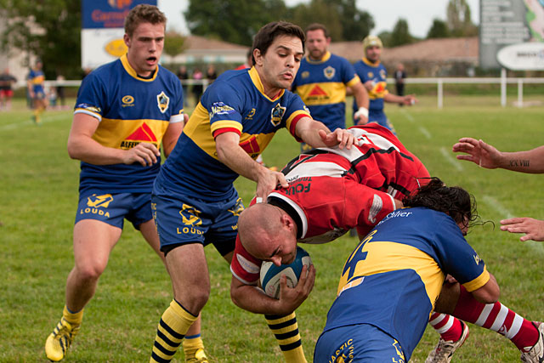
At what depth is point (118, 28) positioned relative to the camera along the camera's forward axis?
20.7 metres

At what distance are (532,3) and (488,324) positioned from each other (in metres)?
29.5

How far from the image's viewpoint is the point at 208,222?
418cm

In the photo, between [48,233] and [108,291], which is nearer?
[108,291]

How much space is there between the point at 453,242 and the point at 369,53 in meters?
8.02

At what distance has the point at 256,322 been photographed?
5.20 metres

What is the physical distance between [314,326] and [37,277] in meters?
2.95

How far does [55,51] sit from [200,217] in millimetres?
51989

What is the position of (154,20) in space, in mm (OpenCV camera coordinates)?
(-816, -1114, 4652)

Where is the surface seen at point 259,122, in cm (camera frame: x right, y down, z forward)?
(-7, -35, 401)

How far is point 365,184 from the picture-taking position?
3518mm

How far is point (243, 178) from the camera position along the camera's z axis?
11688 millimetres

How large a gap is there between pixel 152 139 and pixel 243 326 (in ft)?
5.13

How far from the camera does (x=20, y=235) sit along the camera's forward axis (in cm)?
806

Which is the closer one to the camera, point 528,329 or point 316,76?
point 528,329

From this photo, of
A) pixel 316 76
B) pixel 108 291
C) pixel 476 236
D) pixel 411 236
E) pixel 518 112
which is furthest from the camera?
pixel 518 112

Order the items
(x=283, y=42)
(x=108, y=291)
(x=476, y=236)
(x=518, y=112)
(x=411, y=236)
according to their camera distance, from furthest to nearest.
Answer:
(x=518, y=112) > (x=476, y=236) > (x=108, y=291) > (x=283, y=42) > (x=411, y=236)

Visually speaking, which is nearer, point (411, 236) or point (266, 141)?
point (411, 236)

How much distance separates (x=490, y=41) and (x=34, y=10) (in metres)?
35.9

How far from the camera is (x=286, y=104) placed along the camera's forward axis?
4.13 metres

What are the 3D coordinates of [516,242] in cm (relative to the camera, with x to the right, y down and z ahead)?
(260, 65, 714)

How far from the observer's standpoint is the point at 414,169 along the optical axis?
3.73m

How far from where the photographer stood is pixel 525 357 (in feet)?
12.9
